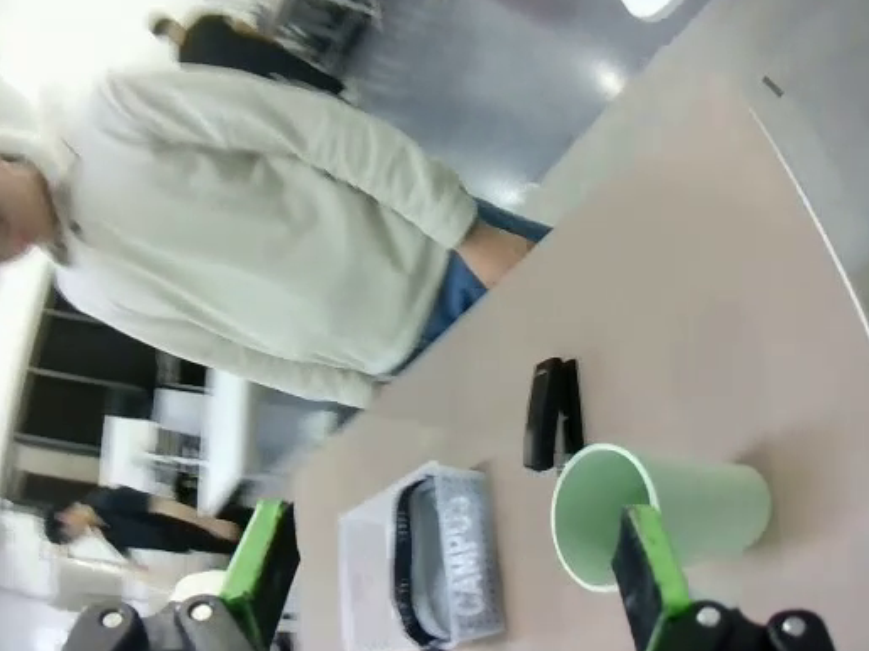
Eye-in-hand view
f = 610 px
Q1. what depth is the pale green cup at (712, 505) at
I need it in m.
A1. 0.33 m.

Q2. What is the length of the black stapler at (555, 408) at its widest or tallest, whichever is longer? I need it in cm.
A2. 11 cm.

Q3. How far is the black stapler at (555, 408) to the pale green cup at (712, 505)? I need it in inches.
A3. 10 in.

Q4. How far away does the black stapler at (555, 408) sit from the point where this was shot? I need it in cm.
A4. 57 cm.

